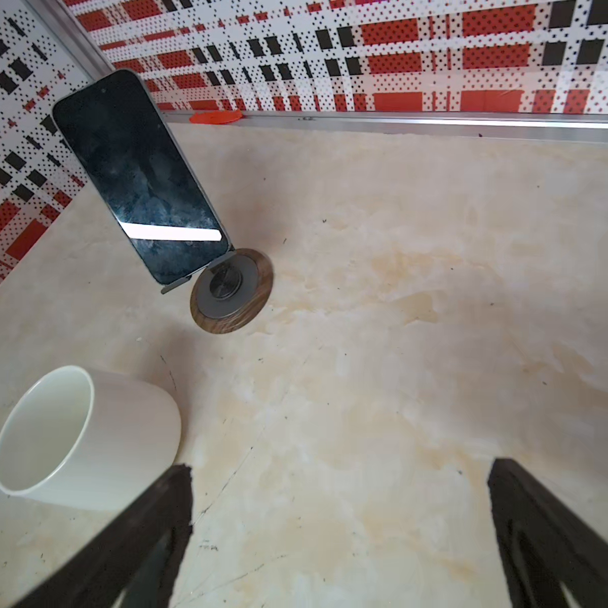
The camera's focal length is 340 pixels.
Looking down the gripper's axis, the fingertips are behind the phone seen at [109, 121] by 23 cm.
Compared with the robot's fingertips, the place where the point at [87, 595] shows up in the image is lower.
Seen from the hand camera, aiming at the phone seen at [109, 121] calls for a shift up.
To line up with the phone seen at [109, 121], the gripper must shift left.
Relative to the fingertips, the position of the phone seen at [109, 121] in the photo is higher.
